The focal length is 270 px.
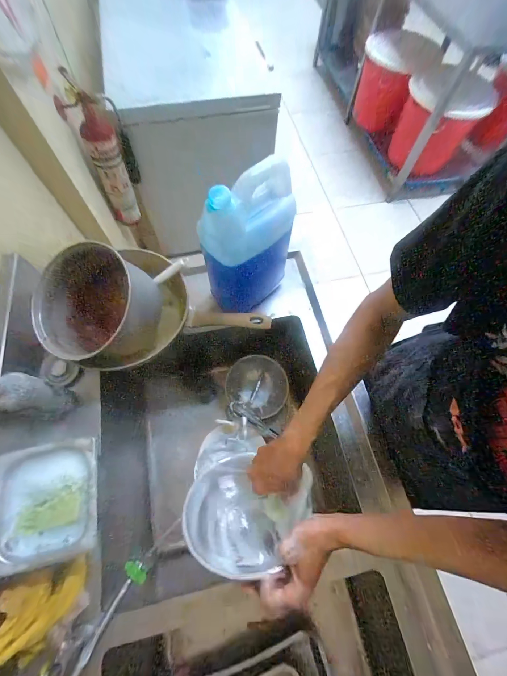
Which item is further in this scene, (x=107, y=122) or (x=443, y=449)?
(x=107, y=122)

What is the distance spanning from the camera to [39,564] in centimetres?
41.6

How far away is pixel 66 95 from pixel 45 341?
3.259 feet

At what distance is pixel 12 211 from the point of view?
2.692 ft

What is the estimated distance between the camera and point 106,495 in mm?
720

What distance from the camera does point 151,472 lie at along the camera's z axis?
0.80 m

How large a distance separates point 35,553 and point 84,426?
0.23 metres

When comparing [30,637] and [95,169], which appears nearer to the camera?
[30,637]

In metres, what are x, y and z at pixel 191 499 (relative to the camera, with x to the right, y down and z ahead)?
(-0.099, 0.259, 0.433)

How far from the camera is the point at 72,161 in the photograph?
1014mm

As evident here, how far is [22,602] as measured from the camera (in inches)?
16.96

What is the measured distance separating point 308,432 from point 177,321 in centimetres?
44.8

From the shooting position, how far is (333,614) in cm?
71.7

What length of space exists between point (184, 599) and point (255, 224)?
0.87 metres

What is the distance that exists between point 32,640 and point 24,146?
1113 millimetres

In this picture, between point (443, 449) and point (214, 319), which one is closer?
point (443, 449)

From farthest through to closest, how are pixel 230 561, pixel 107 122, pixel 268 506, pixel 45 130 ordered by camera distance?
pixel 107 122 > pixel 45 130 > pixel 268 506 > pixel 230 561

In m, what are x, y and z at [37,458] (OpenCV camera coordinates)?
(-0.377, 0.210, 0.469)

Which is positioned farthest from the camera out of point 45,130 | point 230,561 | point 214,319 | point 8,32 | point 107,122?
point 107,122

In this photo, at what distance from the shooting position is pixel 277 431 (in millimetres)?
849

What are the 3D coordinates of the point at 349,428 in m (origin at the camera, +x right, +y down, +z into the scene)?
(0.202, 0.190, 0.567)

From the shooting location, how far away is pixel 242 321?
0.57m

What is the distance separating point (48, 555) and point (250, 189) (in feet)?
2.20
